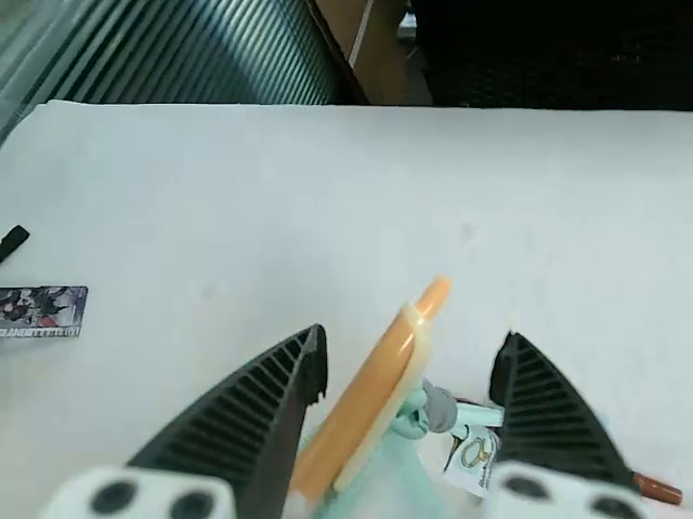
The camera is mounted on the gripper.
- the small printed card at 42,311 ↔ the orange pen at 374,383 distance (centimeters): 42.1
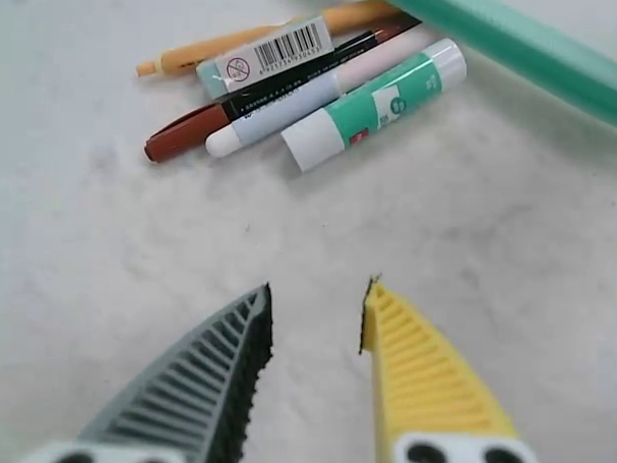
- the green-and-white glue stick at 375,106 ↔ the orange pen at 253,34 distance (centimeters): 7.3
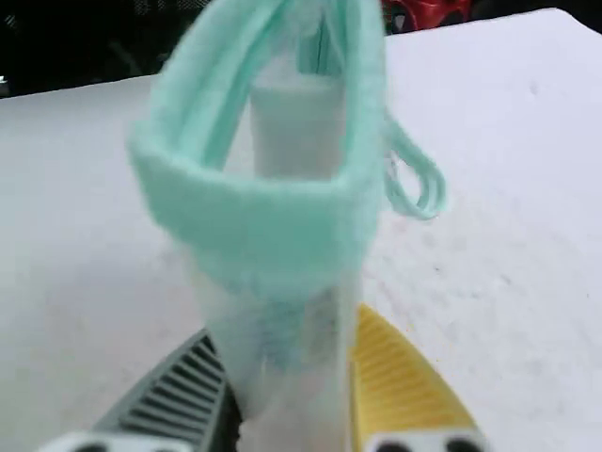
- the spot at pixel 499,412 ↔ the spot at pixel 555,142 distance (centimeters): 29.1
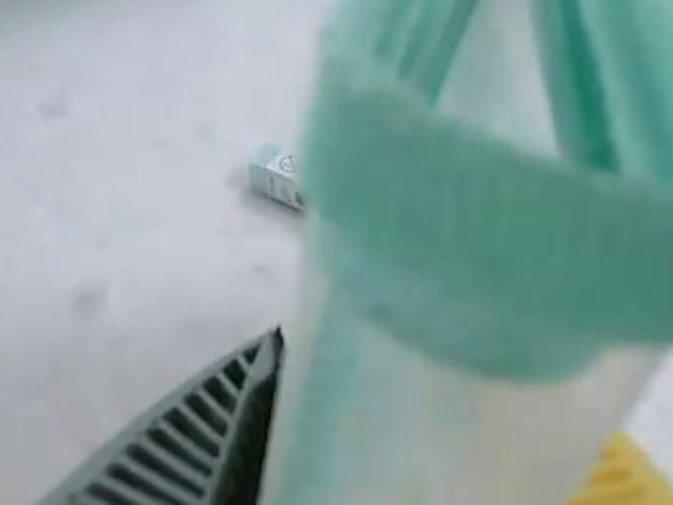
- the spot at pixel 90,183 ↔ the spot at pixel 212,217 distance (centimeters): 5.5
